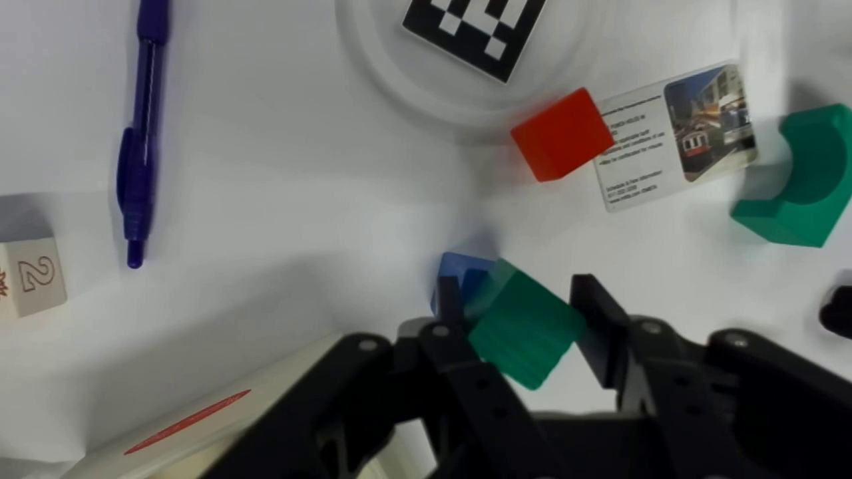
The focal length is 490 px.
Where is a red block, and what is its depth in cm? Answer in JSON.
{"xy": [562, 135], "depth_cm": 20.8}
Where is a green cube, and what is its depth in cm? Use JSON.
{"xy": [526, 336], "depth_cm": 15.0}
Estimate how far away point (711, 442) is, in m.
0.078
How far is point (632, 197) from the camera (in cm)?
24.4
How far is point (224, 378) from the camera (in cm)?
23.2
